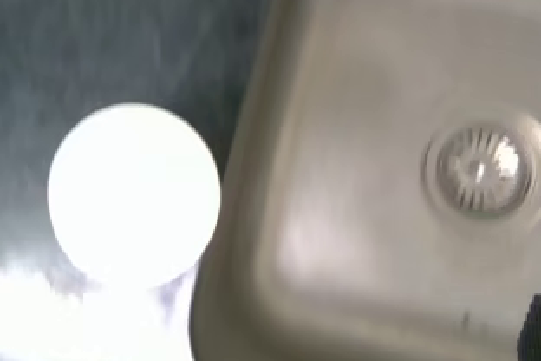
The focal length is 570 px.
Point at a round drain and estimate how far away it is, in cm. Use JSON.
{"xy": [482, 176], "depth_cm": 31.9}
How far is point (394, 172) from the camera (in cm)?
32.0
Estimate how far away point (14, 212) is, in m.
0.319
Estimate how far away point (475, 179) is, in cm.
31.9
